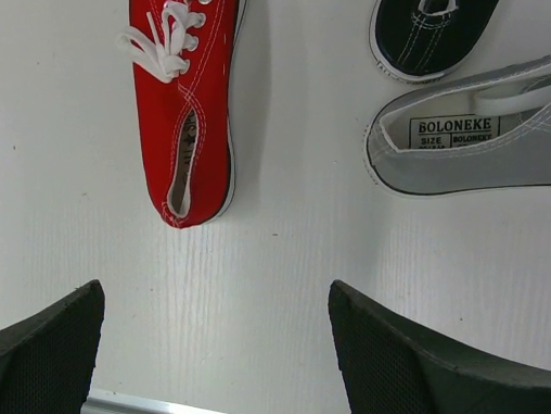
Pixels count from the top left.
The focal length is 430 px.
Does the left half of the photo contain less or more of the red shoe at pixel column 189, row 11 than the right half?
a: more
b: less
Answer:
a
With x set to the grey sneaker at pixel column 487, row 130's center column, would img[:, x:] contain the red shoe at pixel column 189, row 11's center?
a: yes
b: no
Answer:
b
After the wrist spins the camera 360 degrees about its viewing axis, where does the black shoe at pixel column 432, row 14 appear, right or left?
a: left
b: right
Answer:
b
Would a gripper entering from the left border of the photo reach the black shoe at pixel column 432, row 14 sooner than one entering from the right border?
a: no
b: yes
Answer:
a
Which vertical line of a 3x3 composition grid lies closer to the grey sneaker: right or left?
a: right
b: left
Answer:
a
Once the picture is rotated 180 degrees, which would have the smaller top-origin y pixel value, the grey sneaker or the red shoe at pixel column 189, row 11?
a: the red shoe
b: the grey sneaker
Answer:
b
